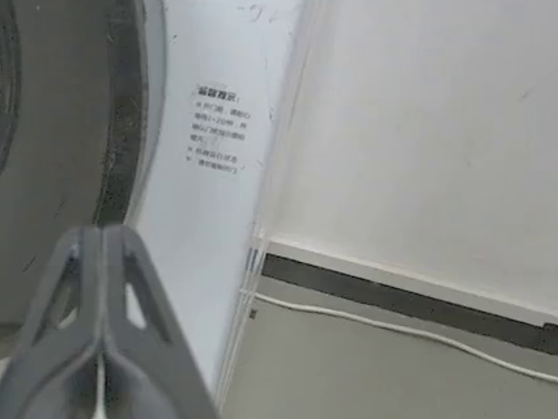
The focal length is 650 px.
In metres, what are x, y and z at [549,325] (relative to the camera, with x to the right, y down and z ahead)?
(0.356, 0.158, 1.009)

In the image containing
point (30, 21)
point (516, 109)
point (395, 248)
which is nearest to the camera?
point (30, 21)

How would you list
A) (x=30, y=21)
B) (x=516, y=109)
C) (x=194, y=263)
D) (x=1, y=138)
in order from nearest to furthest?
1. (x=30, y=21)
2. (x=1, y=138)
3. (x=194, y=263)
4. (x=516, y=109)

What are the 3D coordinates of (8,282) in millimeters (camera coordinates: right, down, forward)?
(-165, 46, 375)

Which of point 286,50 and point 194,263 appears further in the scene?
point 194,263

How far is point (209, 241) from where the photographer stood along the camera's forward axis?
1.264 feet

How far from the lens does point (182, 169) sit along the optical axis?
0.366 m

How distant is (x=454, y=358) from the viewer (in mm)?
992

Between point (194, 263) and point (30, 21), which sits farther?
point (194, 263)

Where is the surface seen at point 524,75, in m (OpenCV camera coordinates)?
(0.277, -0.158, 0.858)

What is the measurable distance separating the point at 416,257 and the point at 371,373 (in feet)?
0.585

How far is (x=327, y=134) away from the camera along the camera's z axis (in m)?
0.921

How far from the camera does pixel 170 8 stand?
0.325 meters

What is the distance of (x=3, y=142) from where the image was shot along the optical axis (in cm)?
34.1

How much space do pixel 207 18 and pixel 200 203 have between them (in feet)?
0.343

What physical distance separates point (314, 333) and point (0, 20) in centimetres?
73.7

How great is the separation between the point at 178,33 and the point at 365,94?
583mm

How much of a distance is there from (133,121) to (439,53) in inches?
24.48

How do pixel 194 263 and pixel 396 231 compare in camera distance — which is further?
pixel 396 231

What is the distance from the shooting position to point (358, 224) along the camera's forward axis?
98.1 centimetres

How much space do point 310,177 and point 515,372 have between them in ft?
1.250

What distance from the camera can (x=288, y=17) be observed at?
0.320 meters

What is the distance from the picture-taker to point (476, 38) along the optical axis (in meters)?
0.842
